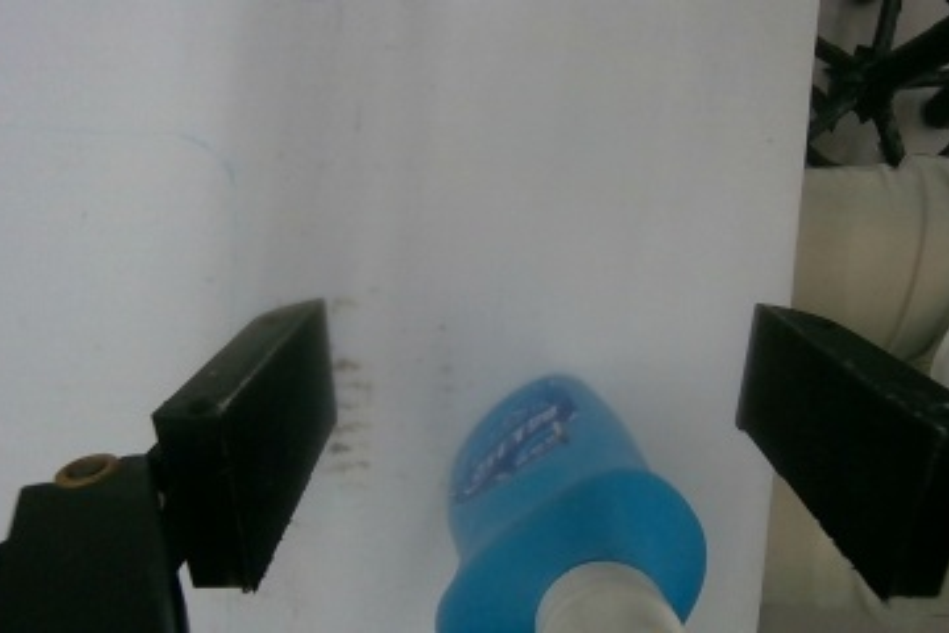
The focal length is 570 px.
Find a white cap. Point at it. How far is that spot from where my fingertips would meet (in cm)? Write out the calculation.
Where the fingertips would meet: pixel (529, 354), depth: about 11.4 cm
White cap: pixel (602, 600), depth: about 12.6 cm
Ahead = object depth - fingertip depth = 12.6 - 11.4 = 1.2 cm
Right of the fingertips: about 1.7 cm
Down from the fingertips: about 5.5 cm
Straight-line distance = sqrt(ahead^2 + right^2 + down^2) = sqrt(1.2^2 + 1.7^2 + 5.5^2) = 5.9 cm
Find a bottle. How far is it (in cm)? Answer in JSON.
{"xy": [578, 536], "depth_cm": 14.6}
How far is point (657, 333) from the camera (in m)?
0.307
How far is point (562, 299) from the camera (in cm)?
30.6
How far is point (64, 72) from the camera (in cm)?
29.6
